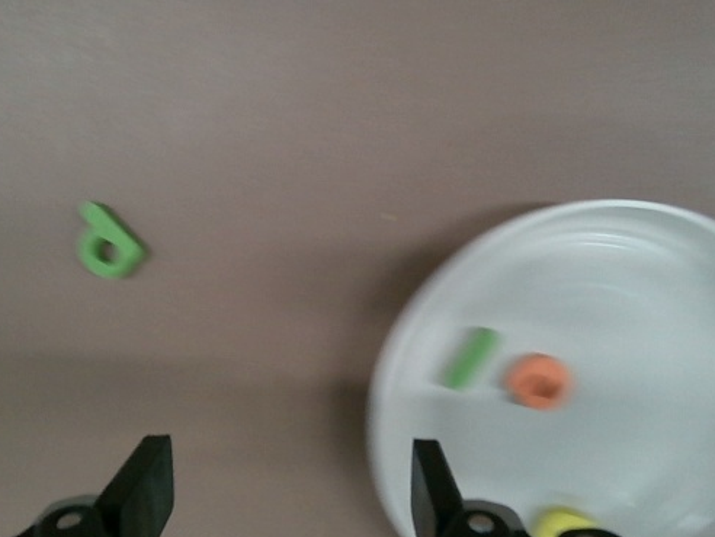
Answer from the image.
Q1. What is the distance between the camera and pixel (628, 384)? Answer in inches.
A1. Estimated at 10.7 in.

Q2. What's the depth to the beige plate at (677, 342)? Answer in inches.
A2. I'd say 10.5 in.

Q3. Is the camera more than 6 in away from pixel (583, 371)? (Y/N)
A3. Y.

Q4. Give me the range from the camera to pixel (430, 248). Answer in inches.
A4. Roughly 10.3 in.

